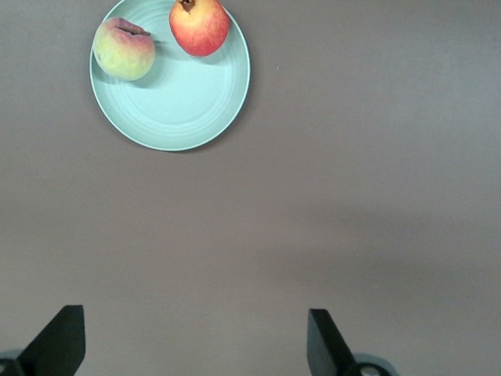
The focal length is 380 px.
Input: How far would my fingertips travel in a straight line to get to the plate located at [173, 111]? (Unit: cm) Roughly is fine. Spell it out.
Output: Forty-three centimetres
